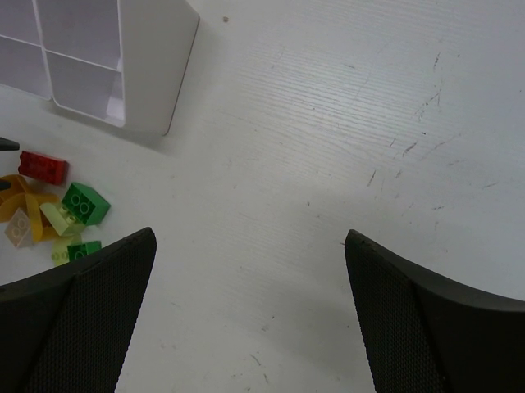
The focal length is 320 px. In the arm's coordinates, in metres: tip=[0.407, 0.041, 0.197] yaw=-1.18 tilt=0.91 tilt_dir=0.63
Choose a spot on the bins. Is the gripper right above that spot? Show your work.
Bins: pixel (107, 57)
Going straight down, the gripper lands at: (309, 215)
Offset right in the picture ≈ -0.228 m
Offset up in the picture ≈ 0.177 m
Picture right, in the arm's axes = (cos(yaw), sin(yaw)) = (cos(-1.18), sin(-1.18)) = (0.381, -0.925)
Picture up, in the arm's axes = (-sin(yaw), cos(yaw)) = (0.925, 0.381)
Move = offset right × picture right + offset up × picture up = -0.228 × (0.381, -0.925) + 0.177 × (0.925, 0.381) = (0.077, 0.278) m
New position = tip + move = (0.407, 0.041) + (0.077, 0.278) = (0.484, 0.319) m
Length of the move = √(0.077² + 0.278²) = 0.288 m
Lined up (within 0.02 m)? 0.288 ≥ 0.02, so no
